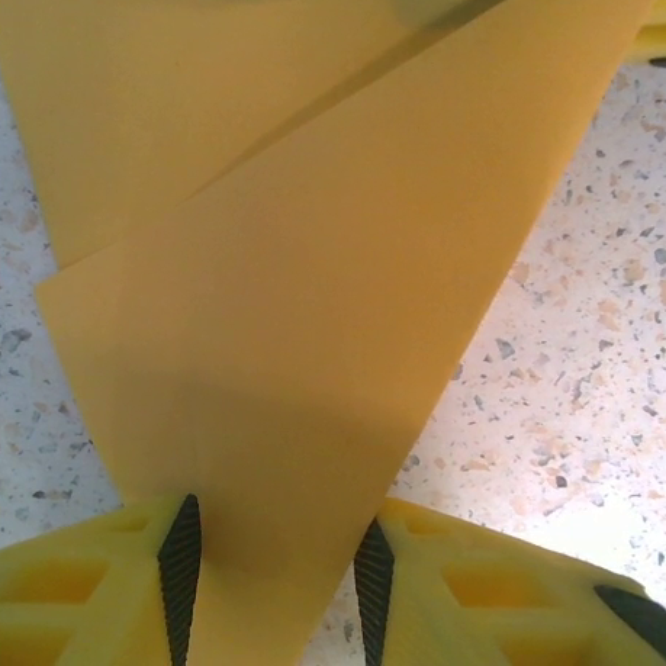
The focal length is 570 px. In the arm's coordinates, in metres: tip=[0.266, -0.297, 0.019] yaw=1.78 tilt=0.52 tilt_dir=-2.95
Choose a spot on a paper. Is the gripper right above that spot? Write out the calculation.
Paper: pixel (260, 347)
Spot straight below the gripper: (275, 516)
Gap right in the image ~ -0.003 m
Gap up in the image ~ 0.029 m
Image right, in the arm's axes = (cos(yaw), sin(yaw)) = (cos(1.78), sin(1.78)) = (-0.208, 0.978)
Image up, in the arm's axes = (-sin(yaw), cos(yaw)) = (-0.978, -0.208)
Move = gap right * image right + gap up * image up = -0.003 * (-0.208, 0.978) + 0.029 * (-0.978, -0.208) = (-0.028, -0.009) m
Goal = tip + move = (0.266, -0.297) + (-0.028, -0.009) = (0.238, -0.306) m
Distance to move = sqrt((-0.028)**2 + (-0.009)**2) = 0.029 m
Lined up (within 0.02 m)? 0.029 >= 0.02, so no
